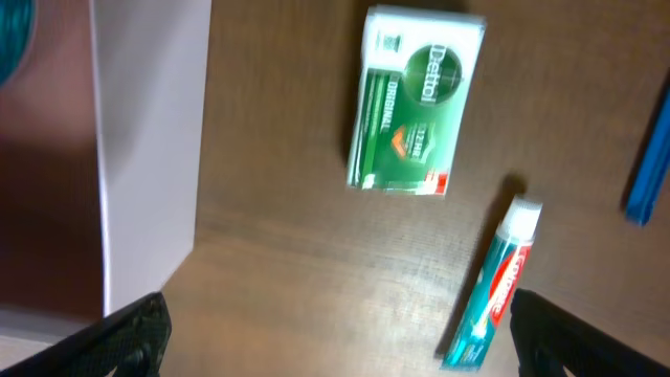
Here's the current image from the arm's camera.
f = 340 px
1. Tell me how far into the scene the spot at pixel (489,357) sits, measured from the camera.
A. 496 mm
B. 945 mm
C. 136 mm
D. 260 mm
D.
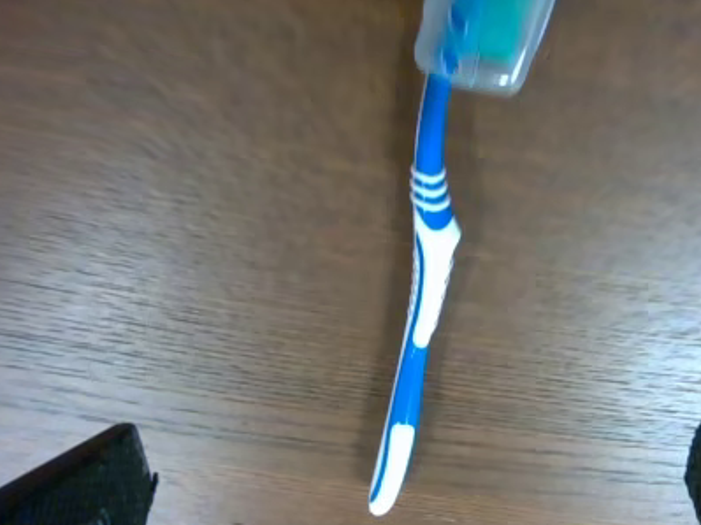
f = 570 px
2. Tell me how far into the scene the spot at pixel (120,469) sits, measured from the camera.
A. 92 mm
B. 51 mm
A.
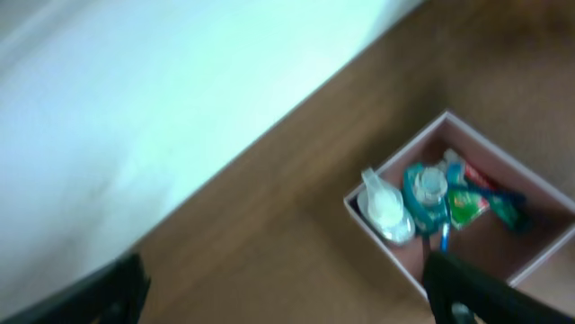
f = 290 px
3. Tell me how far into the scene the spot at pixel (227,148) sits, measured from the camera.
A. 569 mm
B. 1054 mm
A.
